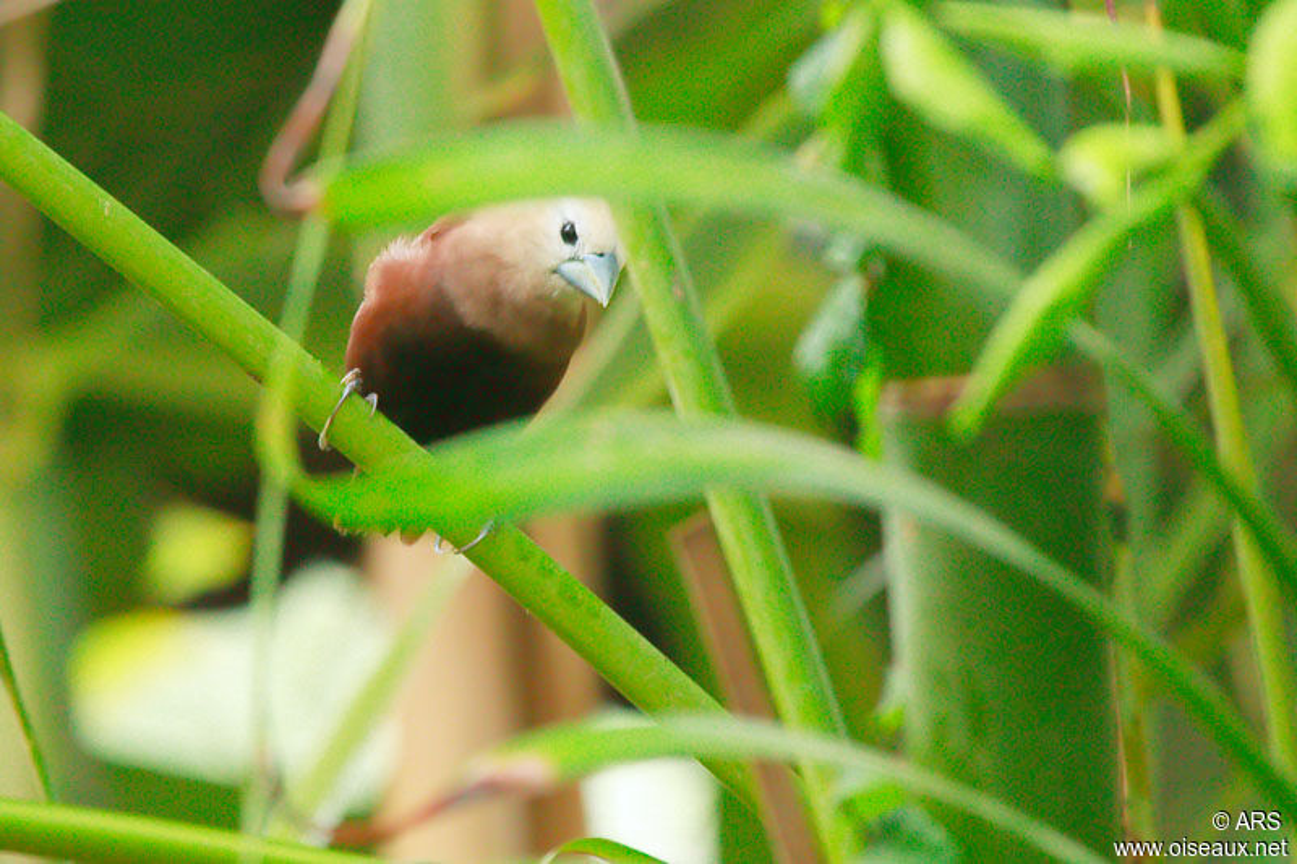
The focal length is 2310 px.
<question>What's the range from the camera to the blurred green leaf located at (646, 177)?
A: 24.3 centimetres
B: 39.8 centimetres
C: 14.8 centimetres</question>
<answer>B</answer>
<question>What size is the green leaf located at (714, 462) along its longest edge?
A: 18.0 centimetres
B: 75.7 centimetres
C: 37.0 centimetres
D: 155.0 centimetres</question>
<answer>A</answer>
